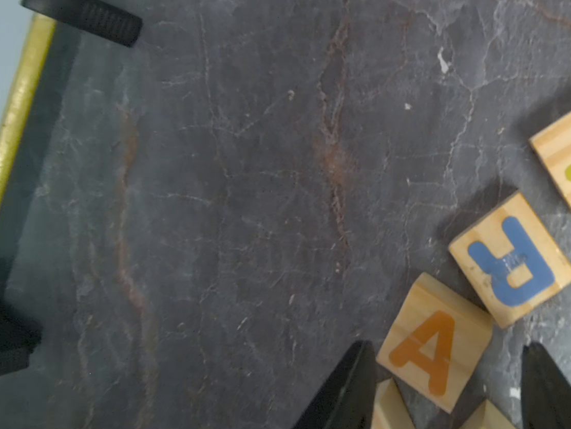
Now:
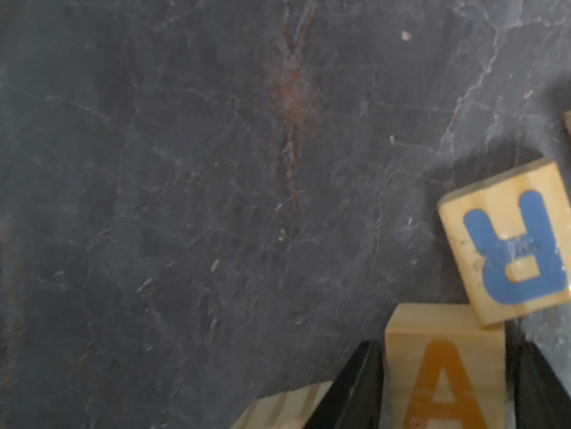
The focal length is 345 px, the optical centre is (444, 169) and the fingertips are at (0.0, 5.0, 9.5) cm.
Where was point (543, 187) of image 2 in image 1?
[516, 212]
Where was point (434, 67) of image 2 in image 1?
[430, 124]
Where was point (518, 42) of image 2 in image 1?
[487, 95]
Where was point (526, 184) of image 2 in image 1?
[504, 214]
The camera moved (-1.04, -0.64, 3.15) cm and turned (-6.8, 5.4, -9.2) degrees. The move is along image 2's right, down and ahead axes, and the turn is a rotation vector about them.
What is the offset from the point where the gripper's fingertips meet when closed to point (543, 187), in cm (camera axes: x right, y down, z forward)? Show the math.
In image 1: (516, 212)
Lens distortion: small
With the camera's turn undone = (516, 212) rotated by (6.8, -5.4, 9.2) degrees = (478, 179)
Parallax in x = 478 − 543 = -65 px
Pixels from centre = 478 − 444 = 34 px
Depth = (focal length × move right − pixels from centre × move ahead) ÷ parallax = (345 × (-1.04) − 34 × 3.15) ÷ (-65) = (-358.8 − 107.1) ÷ (-65) = -465.9 ÷ (-65) = 7.2 cm
Right of the camera = (x − centre x) × depth ÷ focal length = (543 − 444) × 7.2 ÷ 345 = 2.1 cm
Down from the camera = (y − centre y) × depth ÷ focal length = (187 − 169) × 7.2 ÷ 345 = 0.4 cm
Offset = (right, down, depth) − fingertips = (2.1, 0.4, 7.2) − (0.0, 5.0, 9.5) = (2.1, -4.6, -2.3) cm
If I closed now, would that point be between the fingertips? no
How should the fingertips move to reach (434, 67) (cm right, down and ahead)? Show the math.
In image 1: (430, 124)
Lens distortion: small
With the camera's turn undone = (430, 124) rotated by (6.8, -5.4, 9.2) degrees = (408, 77)
Parallax in x = 408 − 434 = -26 px
Pixels from centre = 408 − 444 = -36 px
Depth = (focal length × move right − pixels from centre × move ahead) ÷ parallax = (345 × (-1.04) − (-36) × 3.15) ÷ (-26) = (-358.8 − (-113.4)) ÷ (-26) = -245.4 ÷ (-26) = 9.4 cm
Right of the camera ≈ -0.3 cm
Down from the camera ≈ -2.6 cm
Offset = (right, down, depth) − fingertips = (-0.3, -2.6, 9.4) − (0.0, 5.0, 9.5) = (-0.3, -7.6, -0.1) cm
If I closed now, would that point be between the fingertips? no
